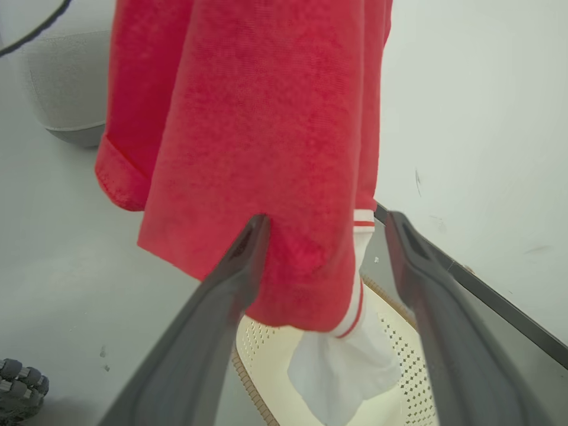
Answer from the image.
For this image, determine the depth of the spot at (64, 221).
0.668 m

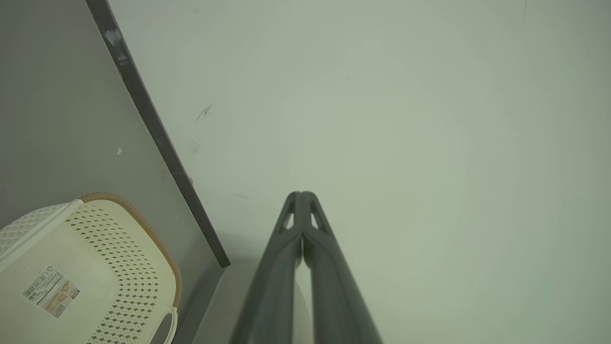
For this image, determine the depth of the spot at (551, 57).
0.411 m

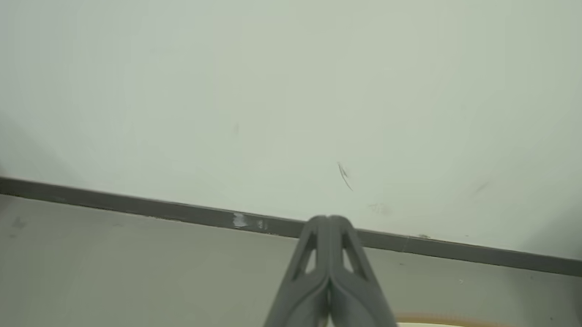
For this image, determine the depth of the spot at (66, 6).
0.582 m

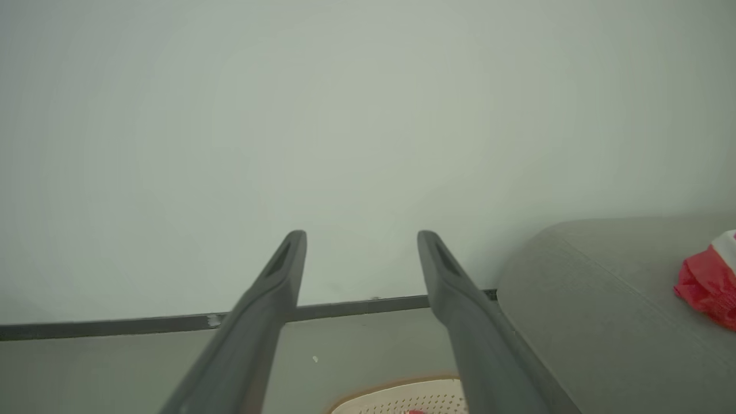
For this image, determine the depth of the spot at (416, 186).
0.581 m

